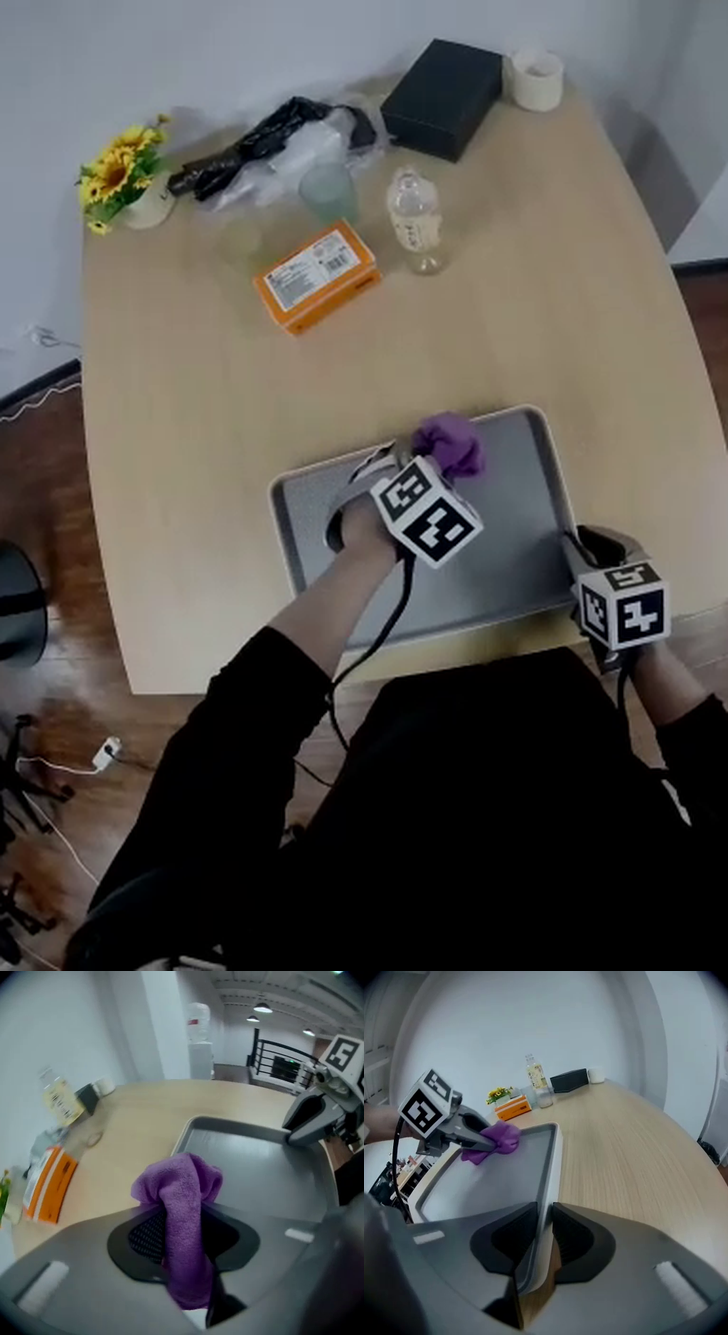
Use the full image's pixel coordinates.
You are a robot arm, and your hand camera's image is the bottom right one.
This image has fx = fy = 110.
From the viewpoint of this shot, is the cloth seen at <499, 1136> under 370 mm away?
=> Yes.
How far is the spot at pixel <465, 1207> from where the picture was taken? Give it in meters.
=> 0.138 m.
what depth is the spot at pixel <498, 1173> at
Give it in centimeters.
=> Depth: 16.7 cm.
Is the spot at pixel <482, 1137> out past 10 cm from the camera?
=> Yes.
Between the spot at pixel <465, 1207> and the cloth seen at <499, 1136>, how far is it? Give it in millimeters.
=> The distance is about 144 mm.
